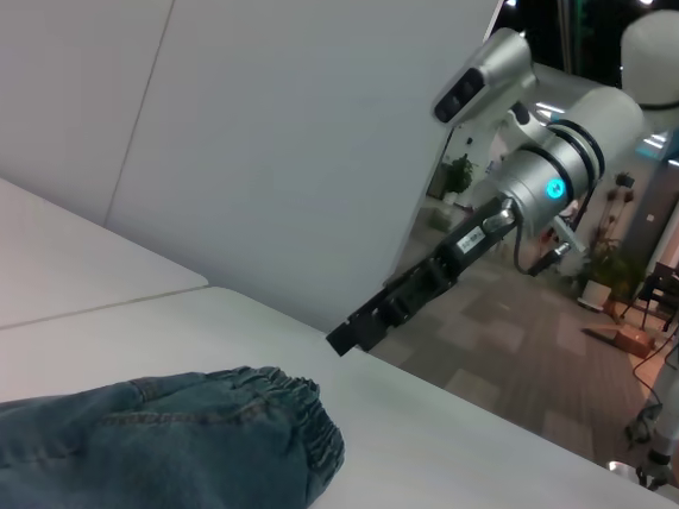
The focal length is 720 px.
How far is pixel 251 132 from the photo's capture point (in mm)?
859

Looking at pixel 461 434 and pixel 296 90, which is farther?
pixel 296 90

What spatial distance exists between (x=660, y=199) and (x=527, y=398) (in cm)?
267.8

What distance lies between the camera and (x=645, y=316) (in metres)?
5.17

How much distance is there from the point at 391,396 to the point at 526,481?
145 mm

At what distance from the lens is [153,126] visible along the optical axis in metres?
0.90

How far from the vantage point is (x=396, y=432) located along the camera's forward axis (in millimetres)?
622

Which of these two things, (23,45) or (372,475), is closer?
(372,475)

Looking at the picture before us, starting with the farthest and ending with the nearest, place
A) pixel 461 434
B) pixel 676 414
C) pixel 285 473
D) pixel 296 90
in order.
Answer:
1. pixel 676 414
2. pixel 296 90
3. pixel 461 434
4. pixel 285 473

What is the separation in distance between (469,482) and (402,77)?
0.44m

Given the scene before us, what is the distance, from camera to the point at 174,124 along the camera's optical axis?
0.89 metres

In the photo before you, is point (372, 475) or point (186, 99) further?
point (186, 99)

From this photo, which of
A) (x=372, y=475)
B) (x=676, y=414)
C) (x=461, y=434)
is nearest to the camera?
(x=372, y=475)

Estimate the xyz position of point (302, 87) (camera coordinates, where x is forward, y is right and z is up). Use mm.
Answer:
(835, -42, 192)

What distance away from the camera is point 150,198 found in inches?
35.66

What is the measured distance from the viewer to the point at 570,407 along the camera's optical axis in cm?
314.4

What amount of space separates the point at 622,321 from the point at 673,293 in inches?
15.42

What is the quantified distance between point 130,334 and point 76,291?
88 mm

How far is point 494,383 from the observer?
307.4 centimetres

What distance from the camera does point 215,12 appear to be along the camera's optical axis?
85.8 cm

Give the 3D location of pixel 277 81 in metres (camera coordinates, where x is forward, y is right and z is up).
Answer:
(0.843, -0.072, 0.201)

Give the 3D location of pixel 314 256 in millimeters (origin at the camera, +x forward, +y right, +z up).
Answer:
(850, -29, -2)

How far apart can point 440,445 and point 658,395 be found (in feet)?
5.54
